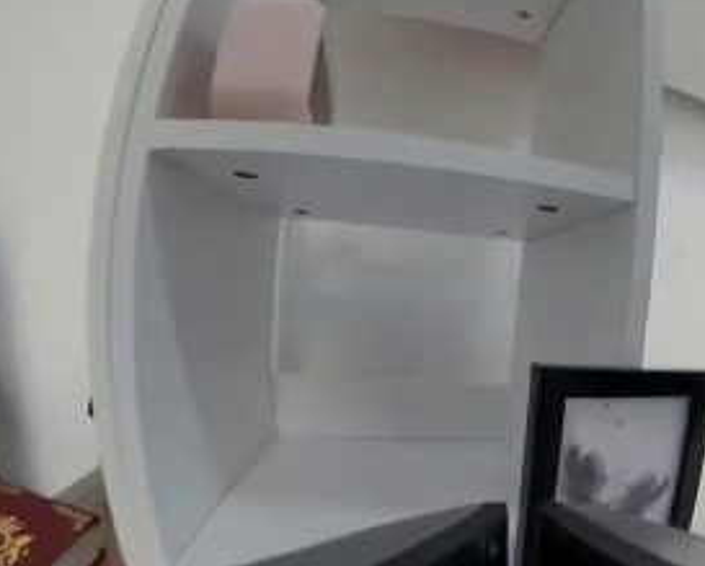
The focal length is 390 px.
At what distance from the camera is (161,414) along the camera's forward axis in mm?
222

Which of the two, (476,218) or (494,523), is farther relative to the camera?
(476,218)

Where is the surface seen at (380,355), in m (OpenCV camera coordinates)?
(0.033, 0.091, 0.496)

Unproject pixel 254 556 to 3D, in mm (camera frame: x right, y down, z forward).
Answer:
(-74, 168, 229)

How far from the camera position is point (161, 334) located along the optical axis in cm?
22.6

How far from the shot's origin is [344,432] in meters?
0.42

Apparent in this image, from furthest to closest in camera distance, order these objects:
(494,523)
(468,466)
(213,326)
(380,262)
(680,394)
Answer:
(380,262) → (468,466) → (213,326) → (680,394) → (494,523)

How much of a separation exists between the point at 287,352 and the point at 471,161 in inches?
15.54

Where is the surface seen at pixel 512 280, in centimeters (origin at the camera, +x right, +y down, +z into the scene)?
(19.8, -0.5, 46.5)

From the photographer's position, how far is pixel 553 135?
0.31 m

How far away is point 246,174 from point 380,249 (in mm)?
276

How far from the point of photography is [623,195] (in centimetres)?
16.9

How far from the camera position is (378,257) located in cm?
49.8

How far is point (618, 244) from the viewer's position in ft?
0.60

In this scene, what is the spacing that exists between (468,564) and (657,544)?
0.145 feet

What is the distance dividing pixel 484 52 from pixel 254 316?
0.42 m

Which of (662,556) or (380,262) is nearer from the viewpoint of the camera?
(662,556)

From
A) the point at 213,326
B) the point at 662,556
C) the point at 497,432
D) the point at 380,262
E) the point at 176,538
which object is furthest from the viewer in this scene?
the point at 380,262

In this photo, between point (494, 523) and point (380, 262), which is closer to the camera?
point (494, 523)

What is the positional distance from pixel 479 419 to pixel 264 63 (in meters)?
0.38

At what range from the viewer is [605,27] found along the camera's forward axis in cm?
21.6

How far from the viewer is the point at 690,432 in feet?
0.48

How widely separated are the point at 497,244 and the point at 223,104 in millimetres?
370
